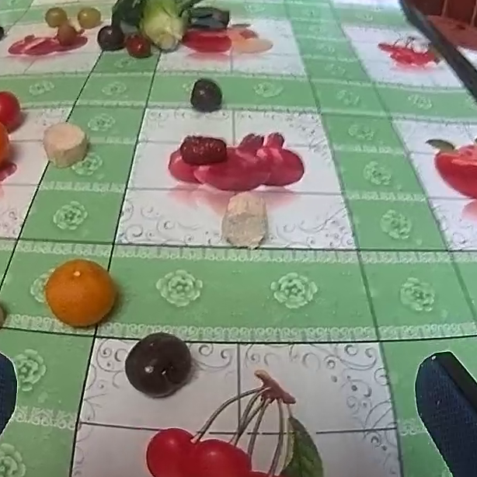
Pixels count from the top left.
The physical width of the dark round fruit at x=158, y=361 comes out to 2.8cm.
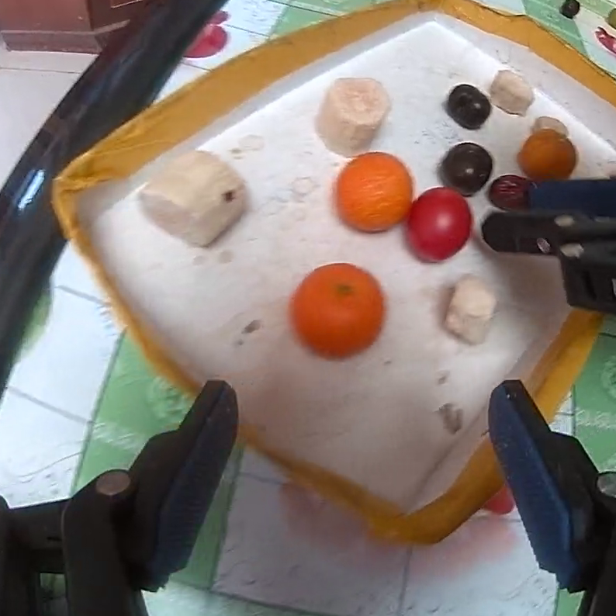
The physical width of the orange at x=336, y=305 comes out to 3.4cm.
